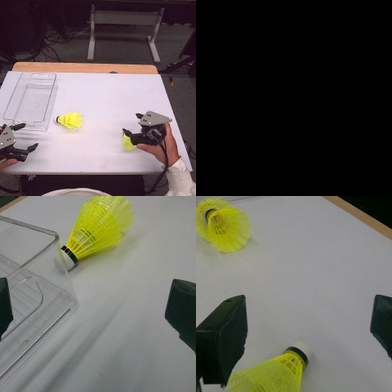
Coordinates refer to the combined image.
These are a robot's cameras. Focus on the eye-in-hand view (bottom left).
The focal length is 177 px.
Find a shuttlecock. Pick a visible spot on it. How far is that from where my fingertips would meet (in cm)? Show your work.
Where the fingertips would meet: at (92, 304), depth ~ 11.2 cm
Shuttlecock: at (100, 226), depth ~ 21.0 cm
Forward = object depth - fingertip depth = 21.0 - 11.2 = 9.8 cm
Right of the fingertips ~ 1.8 cm
Down from the fingertips ~ -8.6 cm
Straight-line distance = sqrt(forward**2 + right**2 + down**2) = sqrt(9.8**2 + 1.8**2 + (-8.6)**2) = 13.2 cm
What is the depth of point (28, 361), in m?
0.15
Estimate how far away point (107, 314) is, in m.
0.17
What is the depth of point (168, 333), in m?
0.14
